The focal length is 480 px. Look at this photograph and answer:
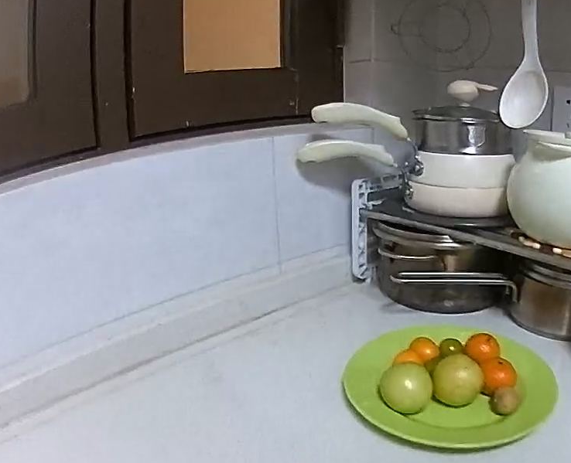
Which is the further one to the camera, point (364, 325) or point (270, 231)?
point (270, 231)

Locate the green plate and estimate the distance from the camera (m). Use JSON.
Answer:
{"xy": [454, 432], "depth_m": 0.374}

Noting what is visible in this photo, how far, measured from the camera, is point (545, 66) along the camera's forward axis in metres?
0.633

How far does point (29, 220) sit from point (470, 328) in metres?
0.537

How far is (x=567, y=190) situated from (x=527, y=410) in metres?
0.242

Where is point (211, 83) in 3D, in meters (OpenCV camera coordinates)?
(-0.110, -0.212, 0.654)

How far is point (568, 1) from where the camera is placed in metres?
0.574

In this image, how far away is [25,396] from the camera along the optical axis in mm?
480

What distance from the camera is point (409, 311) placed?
65.0cm

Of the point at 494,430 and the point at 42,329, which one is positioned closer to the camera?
the point at 494,430

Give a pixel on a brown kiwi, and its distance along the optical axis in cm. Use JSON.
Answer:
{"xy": [506, 397], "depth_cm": 39.1}

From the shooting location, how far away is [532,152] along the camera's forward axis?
1.615 feet

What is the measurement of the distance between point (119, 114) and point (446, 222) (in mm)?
449

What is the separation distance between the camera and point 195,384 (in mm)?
518

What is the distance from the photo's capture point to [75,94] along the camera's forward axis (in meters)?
0.548

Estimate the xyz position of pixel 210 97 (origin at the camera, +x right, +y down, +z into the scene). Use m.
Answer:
(-0.110, -0.193, 0.657)

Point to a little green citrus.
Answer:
[452, 346]

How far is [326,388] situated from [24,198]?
39.8 centimetres

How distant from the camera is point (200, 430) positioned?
43.7 cm

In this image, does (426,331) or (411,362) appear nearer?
(411,362)

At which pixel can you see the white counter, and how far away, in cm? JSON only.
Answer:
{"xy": [253, 439], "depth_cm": 41.5}
